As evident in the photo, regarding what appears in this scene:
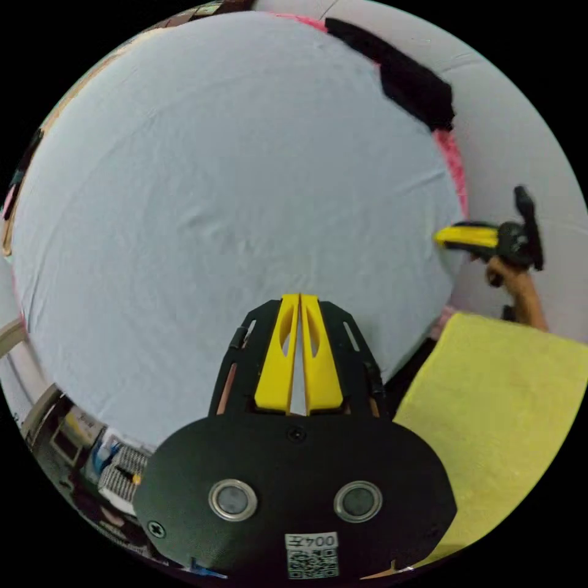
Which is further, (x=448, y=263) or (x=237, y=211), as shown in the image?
(x=448, y=263)

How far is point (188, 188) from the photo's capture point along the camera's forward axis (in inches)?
4.07

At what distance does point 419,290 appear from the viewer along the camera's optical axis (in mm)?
190

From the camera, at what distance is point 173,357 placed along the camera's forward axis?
120 mm

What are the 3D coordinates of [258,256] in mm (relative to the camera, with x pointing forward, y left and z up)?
(131, 30, 33)

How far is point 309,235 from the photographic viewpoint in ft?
0.46

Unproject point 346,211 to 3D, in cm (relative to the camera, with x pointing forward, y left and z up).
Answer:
(14.5, -4.6, 8.2)

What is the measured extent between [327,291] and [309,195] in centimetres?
8.6

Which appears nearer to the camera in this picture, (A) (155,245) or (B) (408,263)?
(A) (155,245)

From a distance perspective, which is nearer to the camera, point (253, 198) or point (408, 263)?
point (253, 198)

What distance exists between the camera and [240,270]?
128mm

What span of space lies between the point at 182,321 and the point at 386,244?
20.5 centimetres

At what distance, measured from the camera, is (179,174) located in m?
0.10

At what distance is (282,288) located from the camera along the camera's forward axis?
0.460 feet

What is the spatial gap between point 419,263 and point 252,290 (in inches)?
7.78

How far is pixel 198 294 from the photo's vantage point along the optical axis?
0.12 meters

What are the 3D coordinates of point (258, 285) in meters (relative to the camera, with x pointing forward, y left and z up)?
(0.134, 0.030, 0.011)

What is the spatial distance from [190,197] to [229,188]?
3.1cm

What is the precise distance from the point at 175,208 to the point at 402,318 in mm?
255

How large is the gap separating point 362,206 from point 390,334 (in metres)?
0.14

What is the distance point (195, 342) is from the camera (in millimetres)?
125
